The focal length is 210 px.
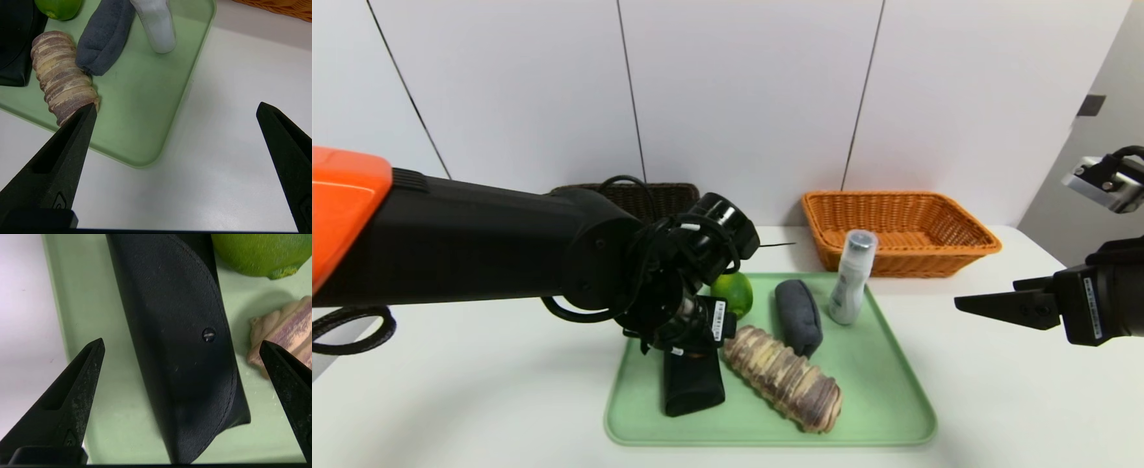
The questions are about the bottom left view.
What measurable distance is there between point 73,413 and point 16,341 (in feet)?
0.457

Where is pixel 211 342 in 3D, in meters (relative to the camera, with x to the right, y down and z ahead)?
(0.036, -0.006, 0.137)

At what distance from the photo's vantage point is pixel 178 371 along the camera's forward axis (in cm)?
14.0

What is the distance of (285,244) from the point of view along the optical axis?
0.107 metres

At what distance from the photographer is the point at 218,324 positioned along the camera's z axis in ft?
0.445

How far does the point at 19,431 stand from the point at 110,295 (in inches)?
4.87

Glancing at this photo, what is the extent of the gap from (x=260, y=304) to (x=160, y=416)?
0.116 metres

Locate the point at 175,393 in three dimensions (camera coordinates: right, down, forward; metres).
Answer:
(0.013, 0.029, 0.142)

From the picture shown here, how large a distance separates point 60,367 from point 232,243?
16.1cm

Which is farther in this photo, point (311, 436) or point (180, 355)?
point (180, 355)

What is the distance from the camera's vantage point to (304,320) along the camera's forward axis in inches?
4.95

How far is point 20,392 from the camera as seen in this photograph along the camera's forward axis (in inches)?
7.49

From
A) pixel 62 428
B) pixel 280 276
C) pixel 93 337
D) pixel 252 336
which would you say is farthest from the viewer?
pixel 93 337

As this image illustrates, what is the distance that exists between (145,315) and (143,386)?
0.067 metres

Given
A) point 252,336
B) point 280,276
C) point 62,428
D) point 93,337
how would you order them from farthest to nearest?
point 93,337 > point 252,336 > point 280,276 > point 62,428

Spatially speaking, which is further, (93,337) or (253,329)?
(93,337)

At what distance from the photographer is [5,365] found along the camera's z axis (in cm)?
18.8

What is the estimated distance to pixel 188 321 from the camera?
135mm

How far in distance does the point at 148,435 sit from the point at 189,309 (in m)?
0.117

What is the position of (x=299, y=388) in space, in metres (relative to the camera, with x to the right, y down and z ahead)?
(0.060, 0.015, 0.083)

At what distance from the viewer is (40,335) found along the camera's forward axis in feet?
0.596

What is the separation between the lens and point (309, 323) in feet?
0.410

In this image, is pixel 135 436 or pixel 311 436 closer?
pixel 311 436
